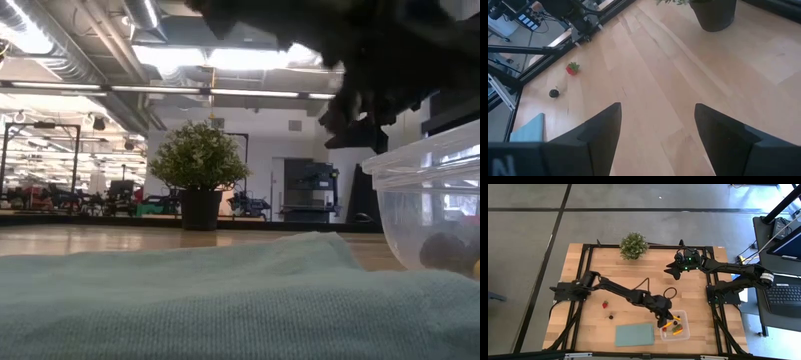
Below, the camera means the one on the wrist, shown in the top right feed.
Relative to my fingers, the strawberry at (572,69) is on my left.
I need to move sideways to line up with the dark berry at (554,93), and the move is 10.7 inches to the left.
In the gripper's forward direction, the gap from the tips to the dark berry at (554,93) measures 13.0 inches.
